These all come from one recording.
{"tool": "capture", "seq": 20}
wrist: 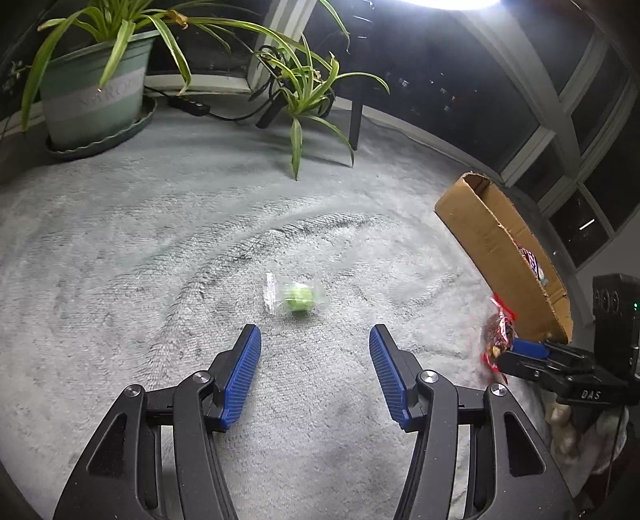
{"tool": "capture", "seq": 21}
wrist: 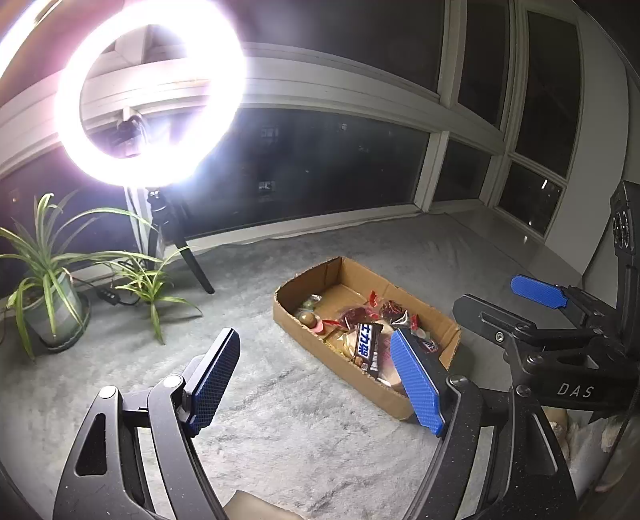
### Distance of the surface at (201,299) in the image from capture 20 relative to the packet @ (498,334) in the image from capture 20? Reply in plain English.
Roughly 0.235 m.

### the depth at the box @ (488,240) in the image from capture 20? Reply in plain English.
It's roughly 0.225 m from the lens.

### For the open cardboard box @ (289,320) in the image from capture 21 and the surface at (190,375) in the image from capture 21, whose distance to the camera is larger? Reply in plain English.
The open cardboard box @ (289,320) in the image from capture 21 lies farther out.

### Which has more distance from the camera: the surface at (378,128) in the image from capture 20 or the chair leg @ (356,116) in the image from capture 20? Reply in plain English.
It would be the surface at (378,128) in the image from capture 20.

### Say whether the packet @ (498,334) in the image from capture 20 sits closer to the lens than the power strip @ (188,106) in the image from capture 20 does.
Yes.

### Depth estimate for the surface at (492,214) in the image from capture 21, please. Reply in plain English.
The camera is 0.980 m from the surface at (492,214) in the image from capture 21.

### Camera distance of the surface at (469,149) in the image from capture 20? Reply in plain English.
About 0.549 m from the camera.

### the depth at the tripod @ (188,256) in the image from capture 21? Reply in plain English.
Depth: 0.354 m.

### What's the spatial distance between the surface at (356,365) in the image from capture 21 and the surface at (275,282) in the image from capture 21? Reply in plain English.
I'd say 0.229 m.

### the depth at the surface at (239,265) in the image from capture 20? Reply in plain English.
0.146 m from the camera.

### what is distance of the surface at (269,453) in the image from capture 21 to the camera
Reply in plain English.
Looks like 0.211 m.

